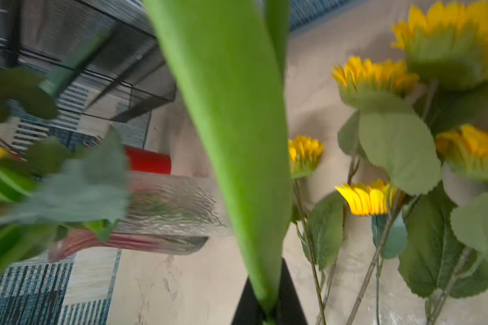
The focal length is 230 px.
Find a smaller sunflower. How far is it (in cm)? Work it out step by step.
Position in the image: (305, 148)
Opposite edges: (305, 136), (308, 174)
Apparent size = √((308 − 305)² + (174 − 136)²) = 38 px
Actual size ≈ 4.6 cm
Depth = focal length × actual size / apparent size = 230 × 4.6 / 38 = 27.8 cm
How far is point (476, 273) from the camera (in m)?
0.186
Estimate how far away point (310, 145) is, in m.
0.288
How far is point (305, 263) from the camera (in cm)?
29.4
